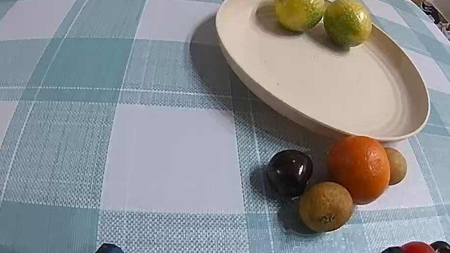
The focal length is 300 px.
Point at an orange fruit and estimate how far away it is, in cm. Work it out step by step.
Location: (358, 165)
Opposite edges: (336, 141), (384, 190)
Size in the image = √((384 − 336)² + (190 − 141)²) = 69 px
Real size ≈ 4.0 cm
Depth = focal length × real size / size in the image = 300 × 4.0 / 69 = 17.4 cm
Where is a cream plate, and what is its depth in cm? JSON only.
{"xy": [367, 89], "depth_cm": 26.1}
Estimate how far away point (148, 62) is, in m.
0.214
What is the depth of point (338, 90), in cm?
24.6
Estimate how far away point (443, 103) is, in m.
0.311
